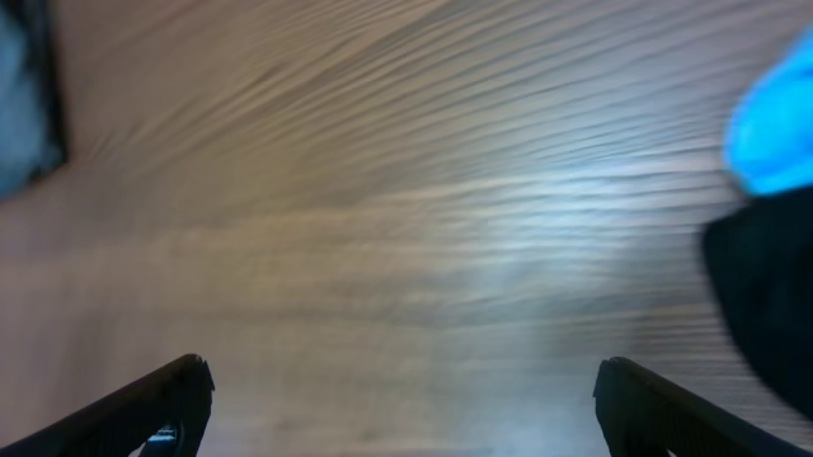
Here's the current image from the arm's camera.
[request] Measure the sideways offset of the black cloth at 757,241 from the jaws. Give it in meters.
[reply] right 0.16 meters
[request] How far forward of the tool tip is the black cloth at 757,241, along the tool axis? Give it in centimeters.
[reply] 9 centimeters
